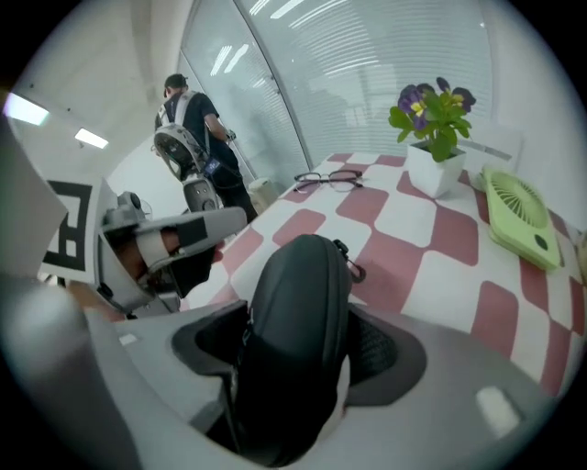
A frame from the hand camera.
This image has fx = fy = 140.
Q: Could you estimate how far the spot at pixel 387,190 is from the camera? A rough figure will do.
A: 19 cm.
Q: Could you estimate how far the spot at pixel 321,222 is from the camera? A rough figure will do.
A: 20 cm.
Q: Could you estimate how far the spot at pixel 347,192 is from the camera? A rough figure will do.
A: 22 cm.
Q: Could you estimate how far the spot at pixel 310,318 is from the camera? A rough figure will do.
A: 7 cm.
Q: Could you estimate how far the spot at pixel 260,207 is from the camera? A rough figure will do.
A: 174 cm.
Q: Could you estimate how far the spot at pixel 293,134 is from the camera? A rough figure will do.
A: 88 cm.
